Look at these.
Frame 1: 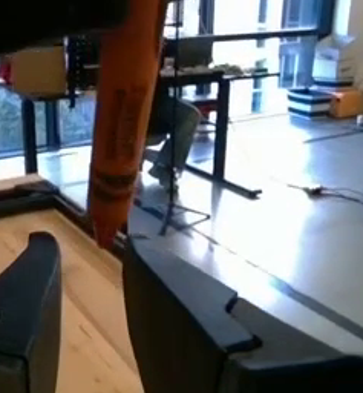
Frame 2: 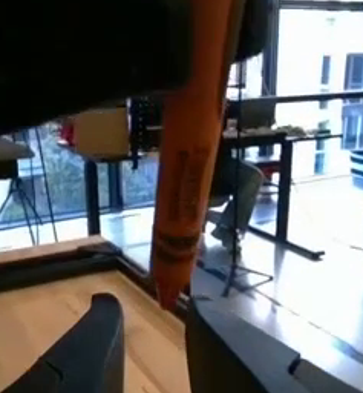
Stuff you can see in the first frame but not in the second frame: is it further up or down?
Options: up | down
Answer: down
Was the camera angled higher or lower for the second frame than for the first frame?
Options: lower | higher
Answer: higher
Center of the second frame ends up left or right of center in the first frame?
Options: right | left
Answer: left
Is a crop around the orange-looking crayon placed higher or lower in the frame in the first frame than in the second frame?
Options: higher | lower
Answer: higher
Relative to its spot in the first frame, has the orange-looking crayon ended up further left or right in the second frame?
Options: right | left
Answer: right
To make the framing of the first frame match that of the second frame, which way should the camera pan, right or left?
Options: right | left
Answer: left
